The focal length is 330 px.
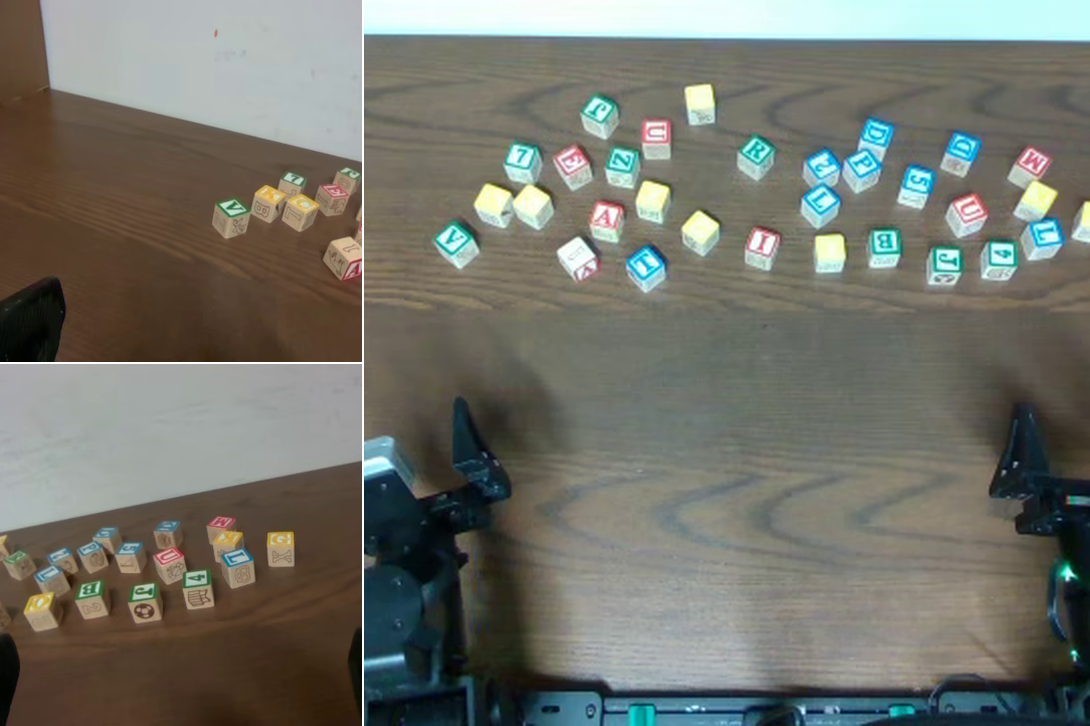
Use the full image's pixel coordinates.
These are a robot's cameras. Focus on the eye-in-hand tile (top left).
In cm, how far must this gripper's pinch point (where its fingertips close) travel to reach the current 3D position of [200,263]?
23.9

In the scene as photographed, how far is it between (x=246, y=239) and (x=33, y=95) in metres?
0.542

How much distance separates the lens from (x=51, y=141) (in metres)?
0.526

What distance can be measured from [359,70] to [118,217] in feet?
1.439

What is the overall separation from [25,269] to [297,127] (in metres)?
0.477

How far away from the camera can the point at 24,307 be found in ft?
0.267

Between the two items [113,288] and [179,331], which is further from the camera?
[113,288]

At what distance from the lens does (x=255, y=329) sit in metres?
0.268

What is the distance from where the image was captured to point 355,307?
0.291 meters

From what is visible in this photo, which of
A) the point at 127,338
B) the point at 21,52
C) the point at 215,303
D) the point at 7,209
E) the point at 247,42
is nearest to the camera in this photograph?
the point at 127,338

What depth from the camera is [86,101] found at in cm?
68.7

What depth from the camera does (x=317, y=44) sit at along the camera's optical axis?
0.506m

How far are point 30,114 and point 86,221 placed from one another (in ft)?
1.073

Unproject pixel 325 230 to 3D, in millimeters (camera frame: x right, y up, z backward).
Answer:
(178, -61, -385)

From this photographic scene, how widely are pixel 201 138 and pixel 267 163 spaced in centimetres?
12.8

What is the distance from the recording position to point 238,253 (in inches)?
13.48

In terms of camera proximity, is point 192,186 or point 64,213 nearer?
point 64,213

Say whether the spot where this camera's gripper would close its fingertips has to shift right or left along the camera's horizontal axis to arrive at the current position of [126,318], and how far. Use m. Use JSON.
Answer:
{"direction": "left", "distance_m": 0.054}

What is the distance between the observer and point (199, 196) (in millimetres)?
427

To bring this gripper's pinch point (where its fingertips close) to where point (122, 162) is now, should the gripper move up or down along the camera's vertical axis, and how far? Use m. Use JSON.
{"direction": "up", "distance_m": 0.061}

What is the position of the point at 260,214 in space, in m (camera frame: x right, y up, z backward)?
(0.098, -0.041, -0.392)

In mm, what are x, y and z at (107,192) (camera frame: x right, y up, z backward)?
(-91, -14, -421)

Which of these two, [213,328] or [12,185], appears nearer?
[213,328]

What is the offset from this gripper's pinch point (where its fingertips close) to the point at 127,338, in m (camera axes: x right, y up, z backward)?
(-0.051, -0.088, -0.163)

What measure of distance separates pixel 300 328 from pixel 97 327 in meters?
0.169

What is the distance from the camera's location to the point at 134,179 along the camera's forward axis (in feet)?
1.481

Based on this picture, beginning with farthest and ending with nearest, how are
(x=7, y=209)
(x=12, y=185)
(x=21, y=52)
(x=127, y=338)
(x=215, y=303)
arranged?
1. (x=21, y=52)
2. (x=12, y=185)
3. (x=7, y=209)
4. (x=215, y=303)
5. (x=127, y=338)
